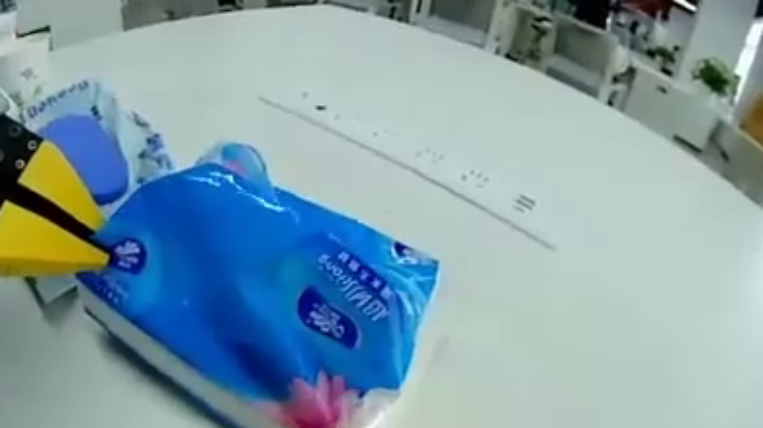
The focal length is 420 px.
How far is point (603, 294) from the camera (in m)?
0.224
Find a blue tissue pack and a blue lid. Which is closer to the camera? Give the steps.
Blue tissue pack: at (276, 298), depth ≈ 12.6 cm
Blue lid: at (81, 137), depth ≈ 25.1 cm
Compare the depths: 12.6 < 25.1
Answer: blue tissue pack
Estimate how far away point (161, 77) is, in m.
0.420
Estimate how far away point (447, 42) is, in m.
0.771
